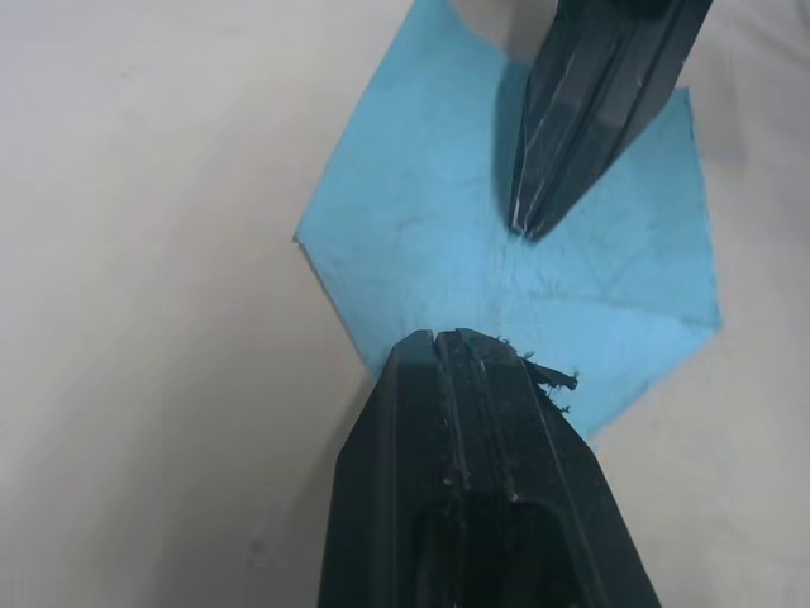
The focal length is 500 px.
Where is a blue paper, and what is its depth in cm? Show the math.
Pixel: (406, 240)
Edges: (332, 156), (717, 303)
Size in the image = sqrt((717 - 332)^2 + (303 - 156)^2) = 412 px
Real size ≈ 9.9 cm
Depth = focal length * real size / size in the image = 500 * 9.9 / 412 = 12.0 cm
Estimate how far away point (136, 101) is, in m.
0.124
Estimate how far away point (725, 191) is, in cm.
14.3
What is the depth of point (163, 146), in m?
0.119
